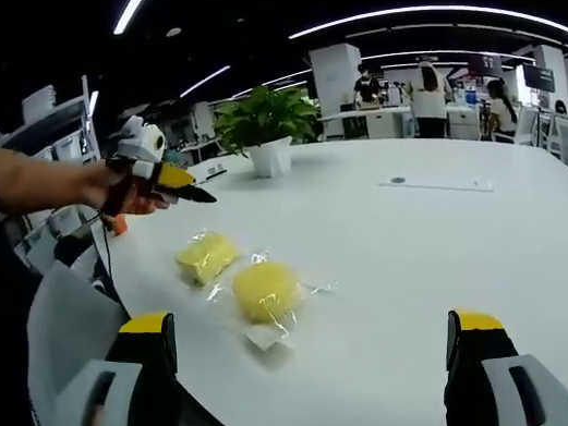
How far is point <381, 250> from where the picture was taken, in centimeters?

approximately 32.3 centimetres

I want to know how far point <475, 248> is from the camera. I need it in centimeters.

approximately 24.9 centimetres

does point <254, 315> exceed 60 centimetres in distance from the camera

no

